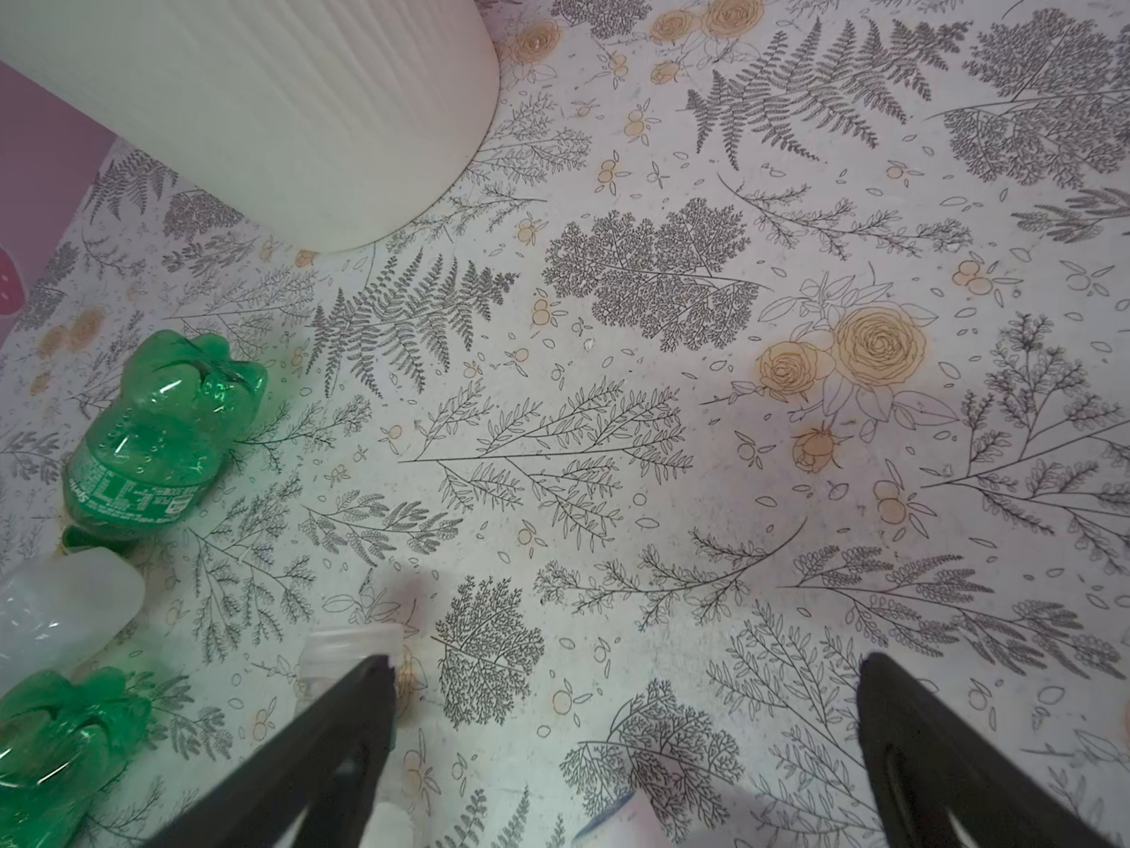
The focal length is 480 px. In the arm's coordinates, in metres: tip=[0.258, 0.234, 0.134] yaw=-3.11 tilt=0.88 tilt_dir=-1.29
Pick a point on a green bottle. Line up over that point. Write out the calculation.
Green bottle: pixel (147, 461)
Spot straight below the gripper: (702, 648)
Error right in the image: about -0.294 m
Error up in the image: about 0.087 m
Image right, in the arm's axes = (cos(yaw), sin(yaw)) = (cos(-3.11), sin(-3.11)) = (-1.000, -0.032)
Image up, in the arm's axes = (-sin(yaw), cos(yaw)) = (0.032, -1.000)
Move = error right * image right + error up * image up = -0.294 * (-1.000, -0.032) + 0.087 * (0.032, -1.000) = (0.297, -0.078) m
Target = tip + move = (0.258, 0.234) + (0.297, -0.078) = (0.555, 0.156) m
Length of the move = sqrt(0.297^2 + (-0.078)^2) = 0.307 m
Lined up before the move (within 0.02 m)? 0.307 >= 0.02, so no
